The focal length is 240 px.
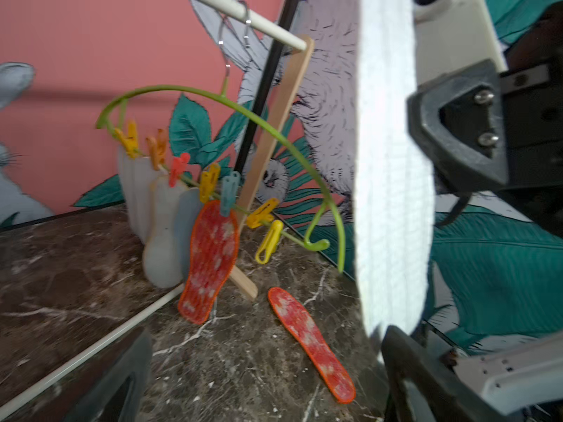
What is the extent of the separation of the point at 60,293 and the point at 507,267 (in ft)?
3.050

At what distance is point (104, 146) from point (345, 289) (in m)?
0.702

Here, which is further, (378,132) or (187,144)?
(187,144)

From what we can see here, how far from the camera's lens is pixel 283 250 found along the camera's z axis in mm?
705

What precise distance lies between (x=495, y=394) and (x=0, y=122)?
0.854 metres

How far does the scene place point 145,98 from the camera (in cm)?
52.9

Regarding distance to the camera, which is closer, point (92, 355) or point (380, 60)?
point (380, 60)

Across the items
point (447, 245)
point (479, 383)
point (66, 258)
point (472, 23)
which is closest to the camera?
point (472, 23)

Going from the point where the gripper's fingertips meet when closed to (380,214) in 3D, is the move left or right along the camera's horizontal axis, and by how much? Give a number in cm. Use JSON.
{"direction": "right", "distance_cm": 4.5}

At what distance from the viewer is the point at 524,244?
0.574 m

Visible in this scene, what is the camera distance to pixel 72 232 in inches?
18.37

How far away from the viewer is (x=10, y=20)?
0.311m

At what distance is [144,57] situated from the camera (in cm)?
47.9

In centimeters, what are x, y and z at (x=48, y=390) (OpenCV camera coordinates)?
(-30.9, 22.3, 29.6)

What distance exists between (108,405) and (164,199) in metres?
0.302

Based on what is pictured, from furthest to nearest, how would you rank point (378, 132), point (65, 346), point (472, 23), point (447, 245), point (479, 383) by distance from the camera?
point (447, 245)
point (479, 383)
point (65, 346)
point (472, 23)
point (378, 132)

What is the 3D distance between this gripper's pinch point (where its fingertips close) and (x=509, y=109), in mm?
169

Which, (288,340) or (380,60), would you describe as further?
(288,340)

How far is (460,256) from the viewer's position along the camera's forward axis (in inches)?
25.21

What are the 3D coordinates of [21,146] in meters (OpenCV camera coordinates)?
(-0.477, -0.110, 0.394)

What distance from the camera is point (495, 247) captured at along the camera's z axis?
1.969 ft

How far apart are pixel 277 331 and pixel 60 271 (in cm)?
42.6

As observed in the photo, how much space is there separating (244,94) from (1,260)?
691 millimetres

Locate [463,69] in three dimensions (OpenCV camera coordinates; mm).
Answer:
(88, -64, 120)

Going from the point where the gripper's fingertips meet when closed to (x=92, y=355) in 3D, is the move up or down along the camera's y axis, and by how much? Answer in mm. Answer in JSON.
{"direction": "down", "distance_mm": 155}

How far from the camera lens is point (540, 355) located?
0.351 meters

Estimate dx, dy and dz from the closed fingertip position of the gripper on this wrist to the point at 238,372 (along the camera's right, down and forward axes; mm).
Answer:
(-69, 213, 316)
